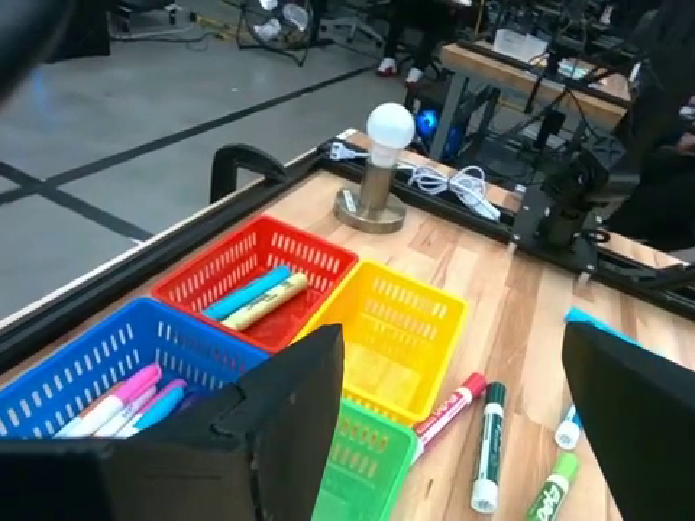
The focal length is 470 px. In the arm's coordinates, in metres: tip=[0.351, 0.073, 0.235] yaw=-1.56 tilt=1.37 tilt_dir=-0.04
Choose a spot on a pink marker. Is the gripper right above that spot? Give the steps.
Pink marker: pixel (472, 388)
Going straight down, the gripper lands: below the image
Error right in the image ≈ 0.090 m
Error up in the image ≈ 0.212 m
Image right, in the arm's axes = (cos(yaw), sin(yaw)) = (cos(-1.56), sin(-1.56)) = (0.011, -1.000)
Image up, in the arm's axes = (-sin(yaw), cos(yaw)) = (1.000, 0.011)
Move = error right × image right + error up × image up = 0.090 × (0.011, -1.000) + 0.212 × (1.000, 0.011) = (0.213, -0.088) m
Goal = tip + move = (0.351, 0.073) + (0.213, -0.088) = (0.564, -0.015) m
Distance to move = √(0.213² + (-0.088)²) = 0.230 m
Lined up (within 0.02 m)? 0.230 ≥ 0.02, so no
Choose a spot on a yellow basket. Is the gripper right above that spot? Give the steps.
Yellow basket: pixel (401, 317)
Going straight down, the gripper lands: below the image
Error right in the image ≈ 0.022 m
Error up in the image ≈ 0.285 m
Image right, in the arm's axes = (cos(yaw), sin(yaw)) = (cos(-1.56), sin(-1.56)) = (0.011, -1.000)
Image up, in the arm's axes = (-sin(yaw), cos(yaw)) = (1.000, 0.011)
Move = error right × image right + error up × image up = 0.022 × (0.011, -1.000) + 0.285 × (1.000, 0.011) = (0.285, -0.019) m
Goal = tip + move = (0.351, 0.073) + (0.285, -0.019) = (0.636, 0.054) m
Distance to move = √(0.285² + (-0.019)²) = 0.286 m
Lined up (within 0.02 m)? 0.286 ≥ 0.02, so no
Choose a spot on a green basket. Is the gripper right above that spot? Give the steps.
Green basket: pixel (372, 449)
Going straight down, the gripper lands: below the image
Error right in the image ≈ 0.004 m
Error up in the image ≈ 0.124 m
Image right, in the arm's axes = (cos(yaw), sin(yaw)) = (cos(-1.56), sin(-1.56)) = (0.011, -1.000)
Image up, in the arm's axes = (-sin(yaw), cos(yaw)) = (1.000, 0.011)
Move = error right × image right + error up × image up = 0.004 × (0.011, -1.000) + 0.124 × (1.000, 0.011) = (0.124, -0.003) m
Goal = tip + move = (0.351, 0.073) + (0.124, -0.003) = (0.475, 0.070) m
Distance to move = √(0.124² + (-0.003)²) = 0.124 m
Lined up (within 0.02 m)? 0.124 ≥ 0.02, so no
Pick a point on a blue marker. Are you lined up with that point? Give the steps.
Blue marker: pixel (259, 287)
Going straight down, the gripper lands: below the image
Error right in the image ≈ -0.117 m
Error up in the image ≈ 0.284 m
Image right, in the arm's axes = (cos(yaw), sin(yaw)) = (cos(-1.56), sin(-1.56)) = (0.011, -1.000)
Image up, in the arm's axes = (-sin(yaw), cos(yaw)) = (1.000, 0.011)
Move = error right × image right + error up × image up = -0.117 × (0.011, -1.000) + 0.284 × (1.000, 0.011) = (0.283, 0.120) m
Goal = tip + move = (0.351, 0.073) + (0.283, 0.120) = (0.634, 0.193) m
Distance to move = √(0.283² + 0.120²) = 0.307 m
Lined up (within 0.02 m)? 0.307 ≥ 0.02, so no
